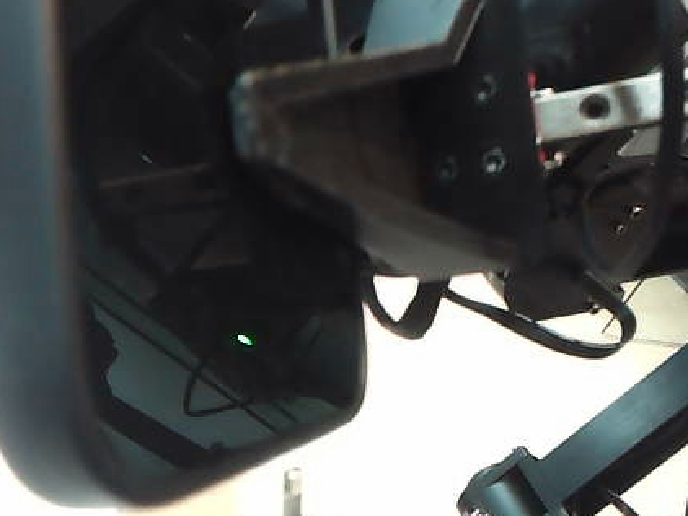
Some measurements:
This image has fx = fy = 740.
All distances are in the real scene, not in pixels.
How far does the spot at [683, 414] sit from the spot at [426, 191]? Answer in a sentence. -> I'd say 335mm.
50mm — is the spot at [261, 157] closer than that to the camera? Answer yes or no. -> no
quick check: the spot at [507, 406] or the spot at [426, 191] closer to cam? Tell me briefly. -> the spot at [426, 191]
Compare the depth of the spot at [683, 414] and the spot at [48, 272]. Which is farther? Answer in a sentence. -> The spot at [683, 414], it's more distant.
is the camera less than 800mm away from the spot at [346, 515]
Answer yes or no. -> yes
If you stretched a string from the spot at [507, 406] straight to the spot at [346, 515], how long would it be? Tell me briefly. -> Approximately 294mm.
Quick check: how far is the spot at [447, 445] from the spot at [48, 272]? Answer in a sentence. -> I'd say 698mm.
